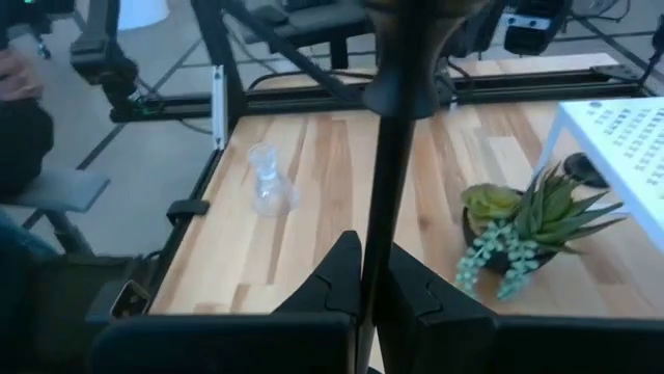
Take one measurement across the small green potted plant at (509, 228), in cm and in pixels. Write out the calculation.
Actual span ≈ 13.2 cm
Edges: (457, 264), (579, 183)
Span in the image = √((579 − 457)² + (264 − 183)²) = 146 px
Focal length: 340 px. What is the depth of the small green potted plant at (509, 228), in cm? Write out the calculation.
Distance from the camera = focal length × actual span ÷ span in the image = 340 × 13.2 ÷ 146 = 30.7 cm
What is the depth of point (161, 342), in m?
0.036
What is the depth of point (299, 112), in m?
0.656
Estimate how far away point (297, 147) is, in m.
0.580
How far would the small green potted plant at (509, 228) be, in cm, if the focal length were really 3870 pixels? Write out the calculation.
Distance from the camera = focal length × actual span ÷ span in the image = 3870 × 13.2 ÷ 146 = 349.9 cm
